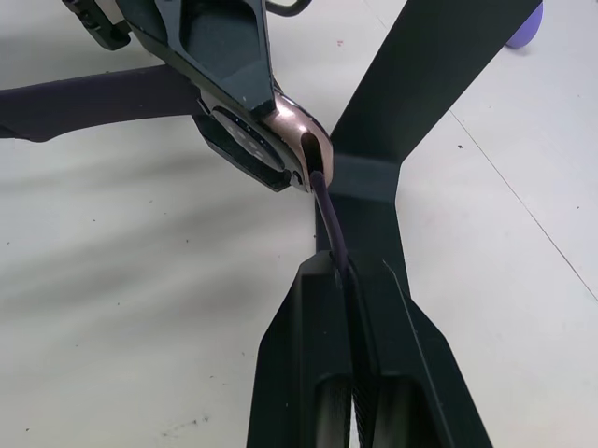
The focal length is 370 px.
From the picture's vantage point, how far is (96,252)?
7.44 inches

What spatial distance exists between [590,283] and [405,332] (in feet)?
0.944

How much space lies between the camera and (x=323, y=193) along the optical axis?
9.4 centimetres

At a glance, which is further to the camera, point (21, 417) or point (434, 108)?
point (434, 108)

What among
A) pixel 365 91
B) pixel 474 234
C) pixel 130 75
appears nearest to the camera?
pixel 130 75

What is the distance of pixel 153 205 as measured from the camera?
20.8 cm

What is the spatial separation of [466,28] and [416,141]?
82 mm

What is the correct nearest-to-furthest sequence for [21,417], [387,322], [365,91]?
[387,322] → [21,417] → [365,91]

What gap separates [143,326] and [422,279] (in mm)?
165

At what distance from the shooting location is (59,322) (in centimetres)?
17.1

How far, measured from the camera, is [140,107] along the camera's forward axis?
0.372 feet

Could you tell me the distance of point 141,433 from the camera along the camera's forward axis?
15.9cm

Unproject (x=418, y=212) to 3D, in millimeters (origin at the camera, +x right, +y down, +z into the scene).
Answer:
(85, -7, 259)

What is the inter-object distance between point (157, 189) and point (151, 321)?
0.248 ft

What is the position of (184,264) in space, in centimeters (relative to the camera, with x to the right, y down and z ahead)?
(-6.0, 2.2, 19.7)

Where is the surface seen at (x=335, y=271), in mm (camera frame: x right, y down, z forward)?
(8, 10, 79)

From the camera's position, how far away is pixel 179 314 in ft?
0.606

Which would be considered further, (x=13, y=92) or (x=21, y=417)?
(x=21, y=417)

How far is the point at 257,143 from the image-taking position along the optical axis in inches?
4.02

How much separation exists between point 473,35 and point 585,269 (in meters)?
0.212

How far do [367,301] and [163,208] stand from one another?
167 millimetres

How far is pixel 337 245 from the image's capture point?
0.274 feet

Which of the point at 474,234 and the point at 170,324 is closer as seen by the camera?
the point at 170,324
